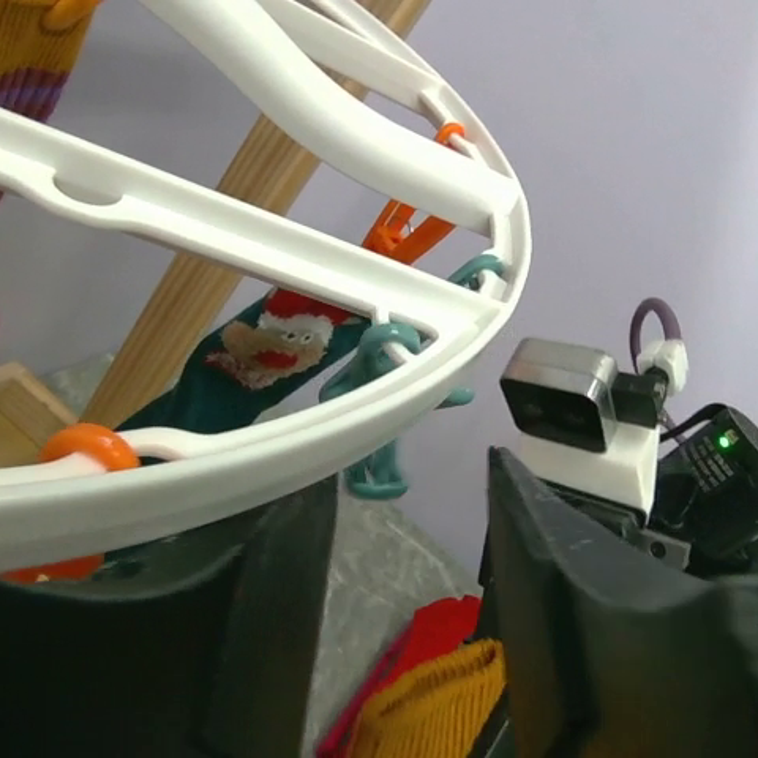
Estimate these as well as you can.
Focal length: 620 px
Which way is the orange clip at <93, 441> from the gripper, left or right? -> left
